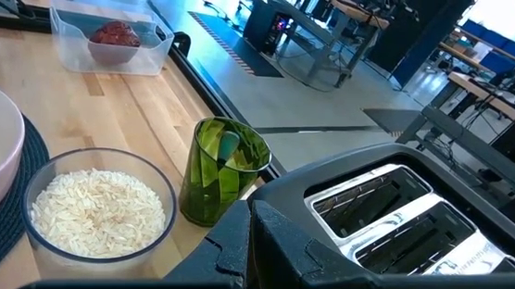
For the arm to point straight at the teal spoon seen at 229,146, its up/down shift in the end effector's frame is 0.029 m down.
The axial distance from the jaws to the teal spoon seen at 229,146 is 0.183 m.
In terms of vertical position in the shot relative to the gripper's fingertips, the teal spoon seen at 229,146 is further up.
